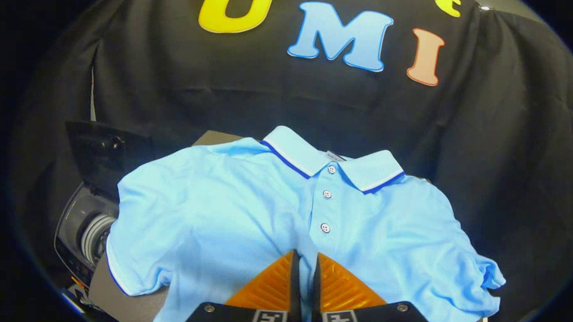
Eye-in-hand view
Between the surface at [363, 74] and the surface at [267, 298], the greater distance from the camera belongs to the surface at [363, 74].
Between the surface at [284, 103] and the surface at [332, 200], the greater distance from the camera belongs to the surface at [284, 103].
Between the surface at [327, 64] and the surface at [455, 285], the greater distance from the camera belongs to the surface at [327, 64].
